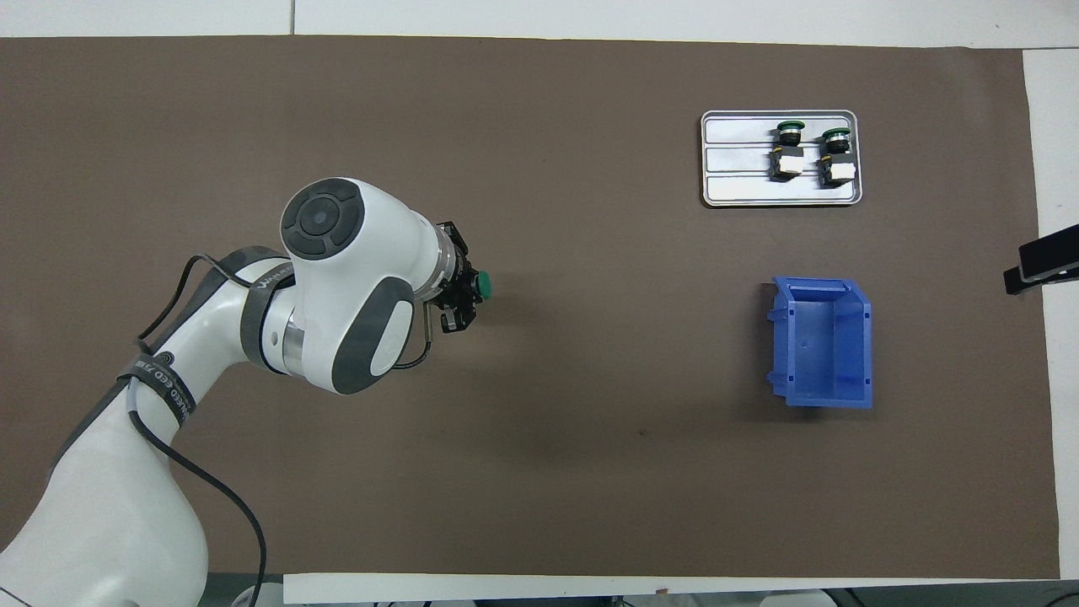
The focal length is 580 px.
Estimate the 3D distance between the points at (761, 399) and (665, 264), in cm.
24.2
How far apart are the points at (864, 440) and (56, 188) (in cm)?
125.8
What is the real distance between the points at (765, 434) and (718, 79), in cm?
53.8
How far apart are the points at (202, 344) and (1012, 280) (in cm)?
67.5
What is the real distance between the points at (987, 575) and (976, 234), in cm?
49.2
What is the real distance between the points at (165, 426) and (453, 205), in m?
0.514
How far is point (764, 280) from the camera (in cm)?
85.4
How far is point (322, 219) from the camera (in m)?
0.440
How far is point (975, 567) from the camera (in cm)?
81.8
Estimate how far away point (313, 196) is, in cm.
44.8
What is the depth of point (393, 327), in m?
0.493
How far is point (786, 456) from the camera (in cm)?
84.0
